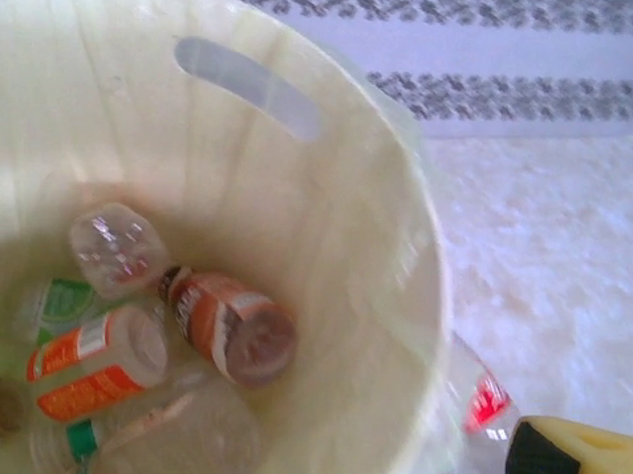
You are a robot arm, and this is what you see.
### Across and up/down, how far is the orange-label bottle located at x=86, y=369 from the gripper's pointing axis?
10.8 cm to the left; 15.4 cm down.

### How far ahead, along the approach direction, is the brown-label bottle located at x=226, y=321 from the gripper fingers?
Roughly 20.8 cm.

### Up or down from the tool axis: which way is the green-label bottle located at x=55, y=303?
Down.

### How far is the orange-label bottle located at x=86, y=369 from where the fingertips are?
Roughly 27.9 cm.

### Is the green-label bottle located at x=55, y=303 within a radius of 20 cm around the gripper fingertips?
Nope.

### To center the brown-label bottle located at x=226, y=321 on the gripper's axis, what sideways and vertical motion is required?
1.4 cm to the left; 11.6 cm down.

